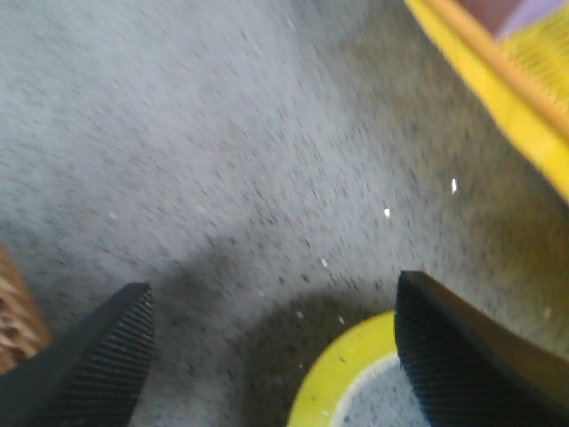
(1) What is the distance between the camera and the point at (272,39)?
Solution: 295 mm
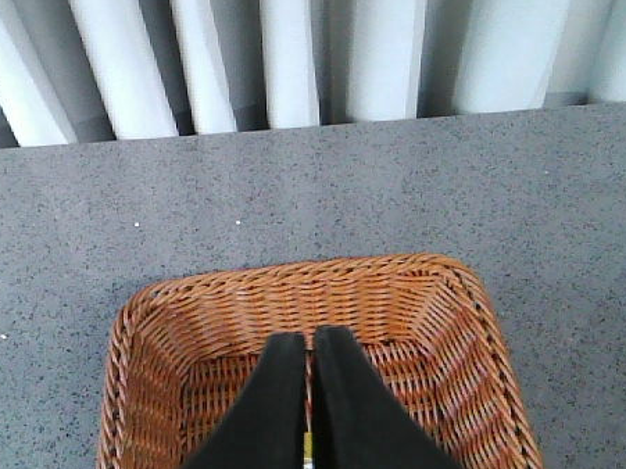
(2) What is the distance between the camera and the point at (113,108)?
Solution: 632 mm
